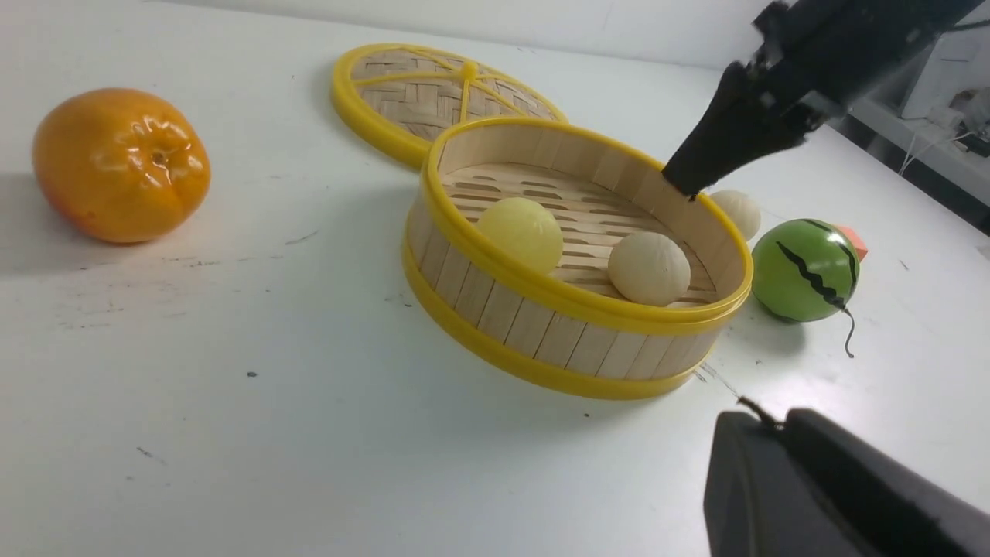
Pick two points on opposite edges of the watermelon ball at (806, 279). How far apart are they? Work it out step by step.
True size ~ 7.4 cm
Edges: (806, 219), (806, 321)
Size in the image = 321 - 219 = 102 px
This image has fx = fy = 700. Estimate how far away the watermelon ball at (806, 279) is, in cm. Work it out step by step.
Distance = focal length * true size / size in the image = 700 * 7.4 / 102 = 50.8 cm
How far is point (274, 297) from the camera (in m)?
0.38
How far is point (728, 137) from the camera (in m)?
0.38
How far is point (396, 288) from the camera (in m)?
0.42
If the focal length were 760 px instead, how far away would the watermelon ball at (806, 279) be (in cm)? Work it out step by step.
Distance = focal length * true size / size in the image = 760 * 7.4 / 102 = 55.1 cm
